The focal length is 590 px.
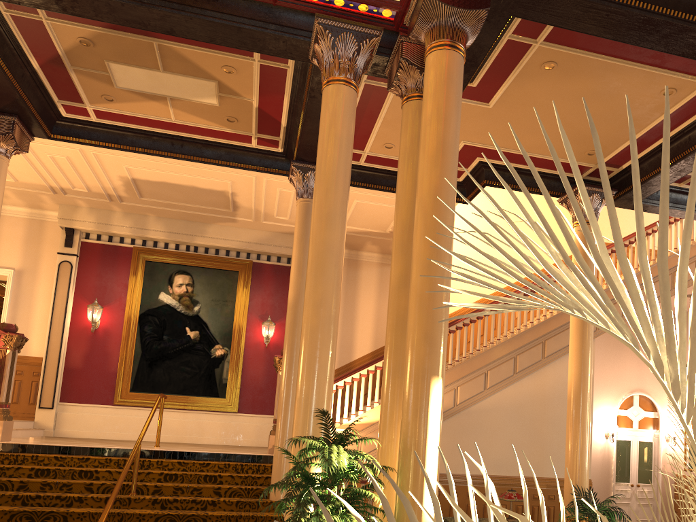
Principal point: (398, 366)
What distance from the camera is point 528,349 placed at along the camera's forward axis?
11.0 m

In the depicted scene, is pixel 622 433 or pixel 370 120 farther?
pixel 622 433

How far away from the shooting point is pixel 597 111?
298 inches

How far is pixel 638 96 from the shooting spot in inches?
283

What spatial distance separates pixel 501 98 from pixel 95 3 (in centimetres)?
455

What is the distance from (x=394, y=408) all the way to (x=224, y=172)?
6732mm

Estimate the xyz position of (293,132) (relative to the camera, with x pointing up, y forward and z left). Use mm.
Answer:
(3319, 8378, 1482)

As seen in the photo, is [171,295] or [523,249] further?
[523,249]

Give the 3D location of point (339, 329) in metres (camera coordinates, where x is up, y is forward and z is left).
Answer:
(0.86, 14.05, 1.32)

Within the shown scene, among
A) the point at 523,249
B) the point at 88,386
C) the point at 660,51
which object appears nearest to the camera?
the point at 660,51

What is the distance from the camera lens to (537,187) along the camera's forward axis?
941 centimetres

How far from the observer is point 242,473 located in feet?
29.7

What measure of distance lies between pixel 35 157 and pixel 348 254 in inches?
260

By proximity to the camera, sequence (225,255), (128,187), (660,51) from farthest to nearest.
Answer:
1. (225,255)
2. (128,187)
3. (660,51)

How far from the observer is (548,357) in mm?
11111

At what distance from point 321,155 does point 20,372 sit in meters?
9.89

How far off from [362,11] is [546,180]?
445 cm

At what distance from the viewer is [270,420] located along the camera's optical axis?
43.4 ft

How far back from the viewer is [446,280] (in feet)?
16.4

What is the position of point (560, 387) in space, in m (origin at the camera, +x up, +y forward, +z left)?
(-0.40, 11.12, -3.13)

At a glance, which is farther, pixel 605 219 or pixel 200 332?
pixel 605 219

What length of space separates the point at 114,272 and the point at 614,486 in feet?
43.2

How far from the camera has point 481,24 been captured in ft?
17.4
